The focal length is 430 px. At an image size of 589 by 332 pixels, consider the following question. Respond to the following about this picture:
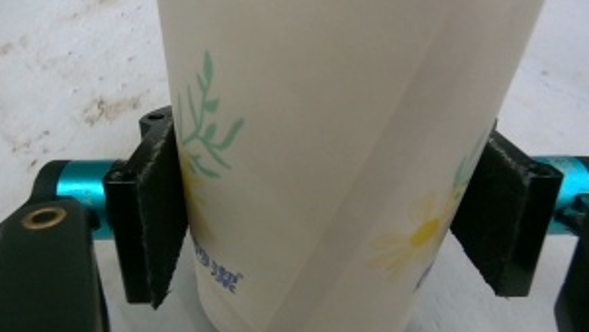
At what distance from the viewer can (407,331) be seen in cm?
11.0

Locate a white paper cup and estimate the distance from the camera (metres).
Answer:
[355, 120], 0.058 metres

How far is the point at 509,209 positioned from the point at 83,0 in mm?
209

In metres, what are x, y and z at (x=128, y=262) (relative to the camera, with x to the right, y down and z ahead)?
(-0.030, 0.017, 0.075)

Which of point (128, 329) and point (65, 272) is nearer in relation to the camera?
point (65, 272)

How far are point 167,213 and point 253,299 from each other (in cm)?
2.4

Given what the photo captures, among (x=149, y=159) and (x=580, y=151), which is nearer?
(x=149, y=159)

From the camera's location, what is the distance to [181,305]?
115mm

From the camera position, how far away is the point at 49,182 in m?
0.077

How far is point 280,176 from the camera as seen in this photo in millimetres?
64

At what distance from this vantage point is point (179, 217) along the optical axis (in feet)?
0.286

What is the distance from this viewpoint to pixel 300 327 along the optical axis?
0.279 feet

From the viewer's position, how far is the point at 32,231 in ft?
0.208

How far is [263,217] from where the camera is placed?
70 millimetres

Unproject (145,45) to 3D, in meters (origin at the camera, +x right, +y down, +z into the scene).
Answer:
(-0.065, -0.052, 0.180)

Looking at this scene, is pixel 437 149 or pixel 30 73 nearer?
pixel 437 149

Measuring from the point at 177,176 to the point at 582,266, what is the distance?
2.94 inches

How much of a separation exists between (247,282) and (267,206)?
21 mm
